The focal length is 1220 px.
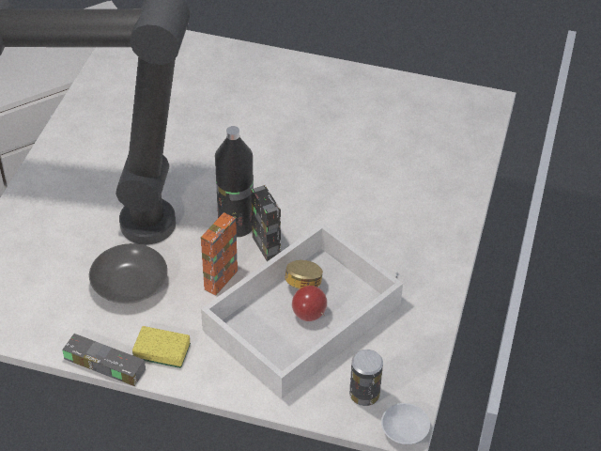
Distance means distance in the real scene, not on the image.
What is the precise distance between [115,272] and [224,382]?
41.1 cm

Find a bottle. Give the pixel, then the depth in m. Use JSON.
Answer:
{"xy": [235, 180], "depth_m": 2.815}

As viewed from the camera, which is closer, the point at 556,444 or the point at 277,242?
the point at 277,242

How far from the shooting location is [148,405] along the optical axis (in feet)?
11.872

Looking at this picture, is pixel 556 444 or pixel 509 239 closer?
pixel 556 444

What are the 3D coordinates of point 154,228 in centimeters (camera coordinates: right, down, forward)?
(-35.0, 0.8, 292.5)

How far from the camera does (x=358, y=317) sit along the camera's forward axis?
2.698 meters

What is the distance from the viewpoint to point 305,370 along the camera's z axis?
2648 mm

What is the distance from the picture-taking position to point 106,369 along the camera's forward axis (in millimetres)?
2654

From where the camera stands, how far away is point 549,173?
4.310m

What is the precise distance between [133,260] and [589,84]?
7.829 ft

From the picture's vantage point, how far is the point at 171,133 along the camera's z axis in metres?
3.204

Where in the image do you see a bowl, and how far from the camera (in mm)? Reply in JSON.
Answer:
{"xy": [405, 423], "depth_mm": 2595}

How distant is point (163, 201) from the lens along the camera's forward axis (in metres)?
2.988

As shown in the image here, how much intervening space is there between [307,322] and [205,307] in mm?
240

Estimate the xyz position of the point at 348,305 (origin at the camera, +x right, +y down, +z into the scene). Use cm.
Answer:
(11.1, 18.5, 281.3)

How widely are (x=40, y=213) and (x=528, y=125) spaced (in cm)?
211.4

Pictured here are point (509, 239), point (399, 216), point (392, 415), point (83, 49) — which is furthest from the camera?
point (509, 239)

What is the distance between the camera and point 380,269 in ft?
9.169
